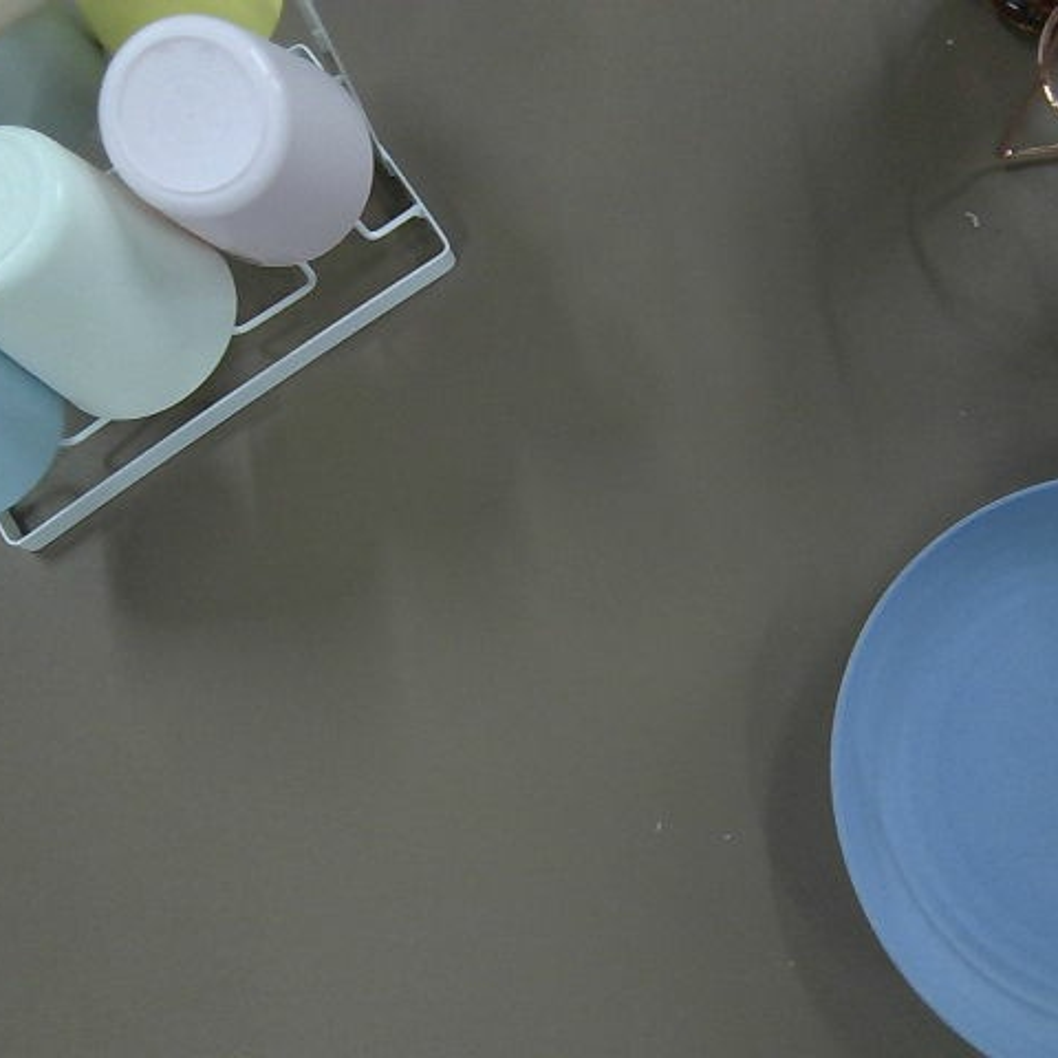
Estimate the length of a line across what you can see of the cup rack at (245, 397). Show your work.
True span ~ 22.5 cm
Edges: (37, 549), (416, 193)
Apparent span = sqrt((416 - 37)**2 + (549 - 193)**2) = 520 px
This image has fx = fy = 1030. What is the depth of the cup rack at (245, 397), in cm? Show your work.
Distance from the camera = focal length * true span / apparent span = 1030 * 22.5 / 520 = 44.6 cm
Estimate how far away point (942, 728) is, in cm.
39.0
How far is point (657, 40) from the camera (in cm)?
45.8
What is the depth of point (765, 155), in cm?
44.4
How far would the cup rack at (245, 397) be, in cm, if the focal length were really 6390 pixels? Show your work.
Distance from the camera = focal length * true span / apparent span = 6390 * 22.5 / 520 = 276.5 cm
